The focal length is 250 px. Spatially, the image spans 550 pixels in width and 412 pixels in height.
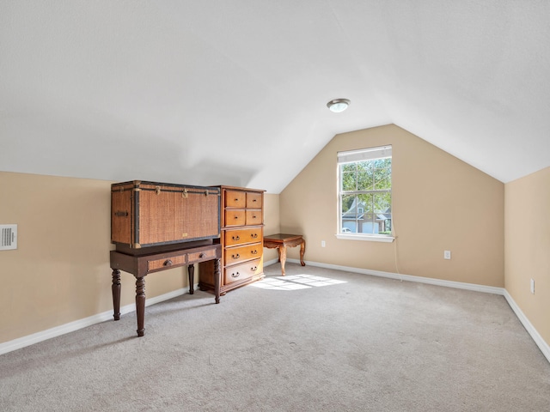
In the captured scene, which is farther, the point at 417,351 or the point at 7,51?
the point at 417,351

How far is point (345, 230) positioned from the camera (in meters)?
4.36

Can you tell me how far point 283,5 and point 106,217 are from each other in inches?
92.0

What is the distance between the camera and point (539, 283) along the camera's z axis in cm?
202

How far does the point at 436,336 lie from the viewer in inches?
83.7

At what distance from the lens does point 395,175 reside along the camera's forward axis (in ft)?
12.5

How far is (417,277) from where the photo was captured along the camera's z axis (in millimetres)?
3625

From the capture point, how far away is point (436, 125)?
2.50 m

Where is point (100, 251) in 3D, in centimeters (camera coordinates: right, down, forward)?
(-167, 43, 241)

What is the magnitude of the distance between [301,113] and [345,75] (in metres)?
0.91

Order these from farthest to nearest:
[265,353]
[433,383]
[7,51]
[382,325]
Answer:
[382,325]
[265,353]
[433,383]
[7,51]

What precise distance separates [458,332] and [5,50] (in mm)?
3672

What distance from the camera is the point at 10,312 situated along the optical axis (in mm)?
1925

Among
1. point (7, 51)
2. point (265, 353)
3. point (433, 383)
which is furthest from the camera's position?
point (265, 353)

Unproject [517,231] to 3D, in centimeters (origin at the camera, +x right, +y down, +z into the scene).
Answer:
(246, 26, 256)

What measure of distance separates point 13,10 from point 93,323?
2.37 metres

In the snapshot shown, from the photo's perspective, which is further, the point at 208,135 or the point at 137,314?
the point at 208,135

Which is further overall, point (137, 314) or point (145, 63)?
point (137, 314)

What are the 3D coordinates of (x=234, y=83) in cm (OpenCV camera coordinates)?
(-35, -106, 220)

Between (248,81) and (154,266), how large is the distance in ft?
6.06

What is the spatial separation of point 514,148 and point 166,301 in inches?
140

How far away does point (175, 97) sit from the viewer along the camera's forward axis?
2057mm

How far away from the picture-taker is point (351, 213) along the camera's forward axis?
4.29 meters
